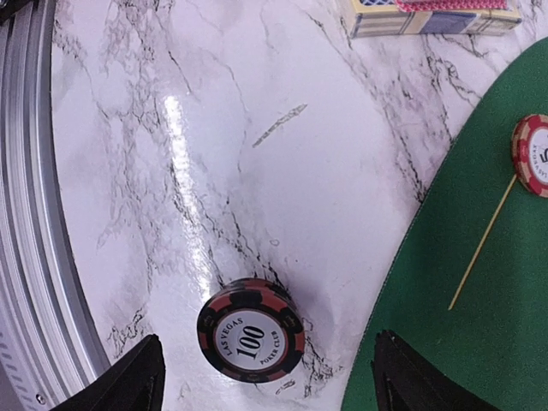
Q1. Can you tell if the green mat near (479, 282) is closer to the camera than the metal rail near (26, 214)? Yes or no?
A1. Yes

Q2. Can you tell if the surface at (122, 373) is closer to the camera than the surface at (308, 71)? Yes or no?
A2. Yes

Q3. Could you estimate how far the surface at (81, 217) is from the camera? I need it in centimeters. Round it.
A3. Approximately 13 centimeters

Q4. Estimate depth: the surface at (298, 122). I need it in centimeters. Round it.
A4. Approximately 12 centimeters

